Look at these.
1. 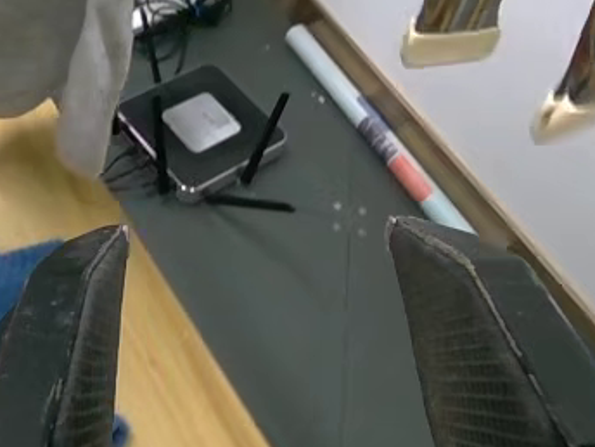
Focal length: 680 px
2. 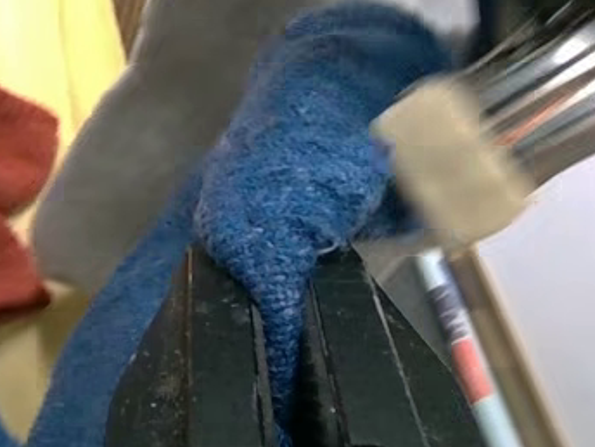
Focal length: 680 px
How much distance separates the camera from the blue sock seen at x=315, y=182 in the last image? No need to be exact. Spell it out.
three inches
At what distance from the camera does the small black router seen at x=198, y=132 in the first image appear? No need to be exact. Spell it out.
forty-six inches
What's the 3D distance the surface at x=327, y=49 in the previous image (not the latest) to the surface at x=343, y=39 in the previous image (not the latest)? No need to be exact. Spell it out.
two inches
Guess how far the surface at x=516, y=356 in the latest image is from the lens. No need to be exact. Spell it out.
forty-five inches
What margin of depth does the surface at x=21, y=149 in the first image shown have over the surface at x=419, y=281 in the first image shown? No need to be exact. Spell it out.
ten inches
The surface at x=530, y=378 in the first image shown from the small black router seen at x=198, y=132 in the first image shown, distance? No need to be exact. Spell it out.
forty-five inches
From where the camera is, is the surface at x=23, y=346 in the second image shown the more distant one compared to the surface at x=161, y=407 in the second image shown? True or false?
true
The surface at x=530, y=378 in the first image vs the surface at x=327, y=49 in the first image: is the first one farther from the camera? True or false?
false
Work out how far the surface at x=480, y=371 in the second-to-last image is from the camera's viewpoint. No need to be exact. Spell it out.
three inches
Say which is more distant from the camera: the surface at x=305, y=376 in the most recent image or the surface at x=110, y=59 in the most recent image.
the surface at x=110, y=59 in the most recent image
